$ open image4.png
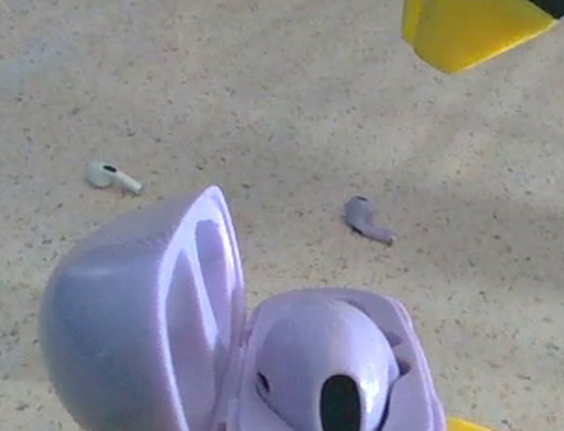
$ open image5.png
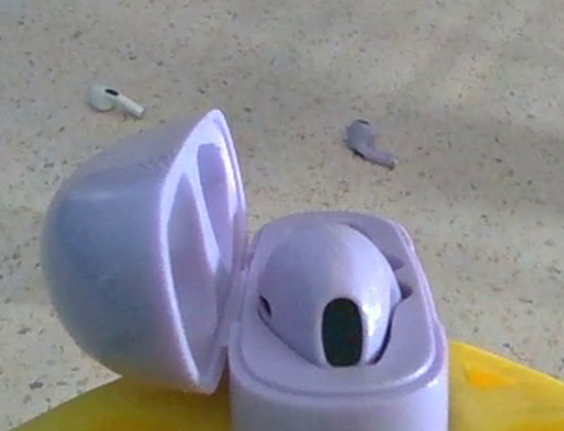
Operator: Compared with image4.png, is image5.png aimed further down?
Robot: Yes
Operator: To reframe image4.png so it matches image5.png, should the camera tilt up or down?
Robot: Down
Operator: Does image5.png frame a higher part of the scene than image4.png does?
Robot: No
